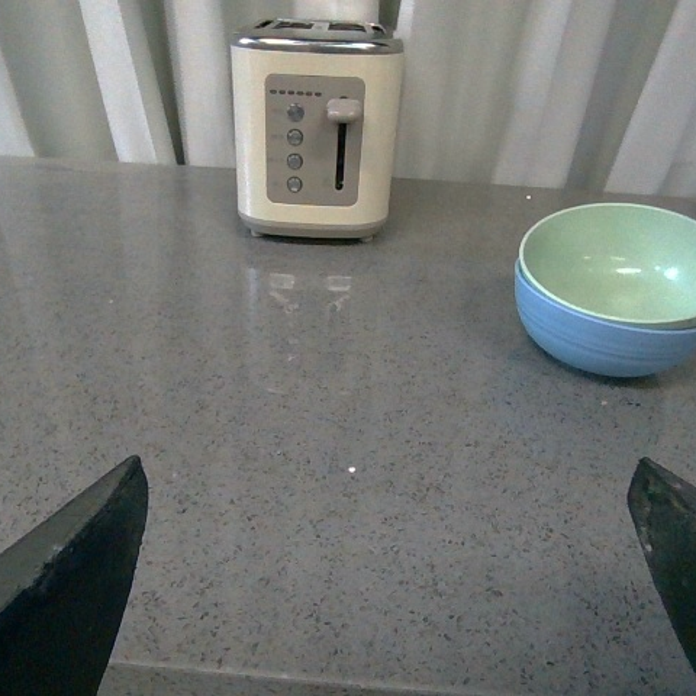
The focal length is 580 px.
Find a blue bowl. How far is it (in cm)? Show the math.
Pixel: (601, 347)
Edge pixels: (518, 307), (692, 354)
Apparent span = √((692 - 518)² + (354 - 307)²) = 180 px
Physical span ≈ 10.9 cm
Distance from the camera = focal length × physical span / apparent span = 580 × 10.9 / 180 = 35.1 cm
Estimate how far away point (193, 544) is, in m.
0.265
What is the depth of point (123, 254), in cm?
54.9
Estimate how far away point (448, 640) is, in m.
0.229
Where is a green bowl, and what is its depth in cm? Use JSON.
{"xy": [630, 264], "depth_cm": 43.3}
